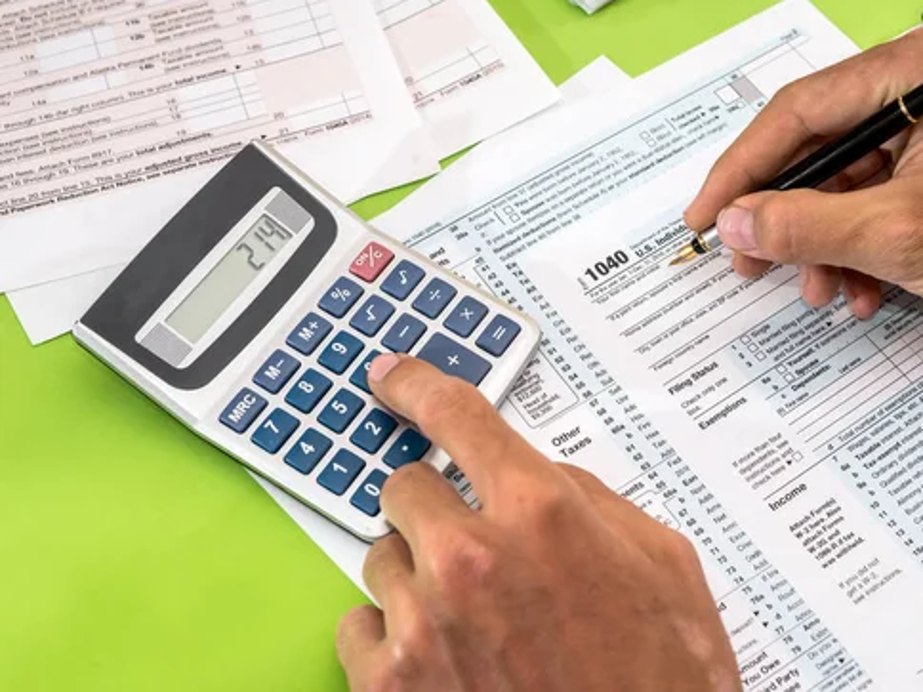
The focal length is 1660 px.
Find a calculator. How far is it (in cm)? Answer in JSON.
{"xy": [298, 334], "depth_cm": 53.9}
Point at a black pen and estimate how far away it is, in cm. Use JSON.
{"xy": [840, 153], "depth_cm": 54.5}
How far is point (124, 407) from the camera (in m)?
0.550
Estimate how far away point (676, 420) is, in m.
0.550
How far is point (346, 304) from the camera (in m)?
0.545
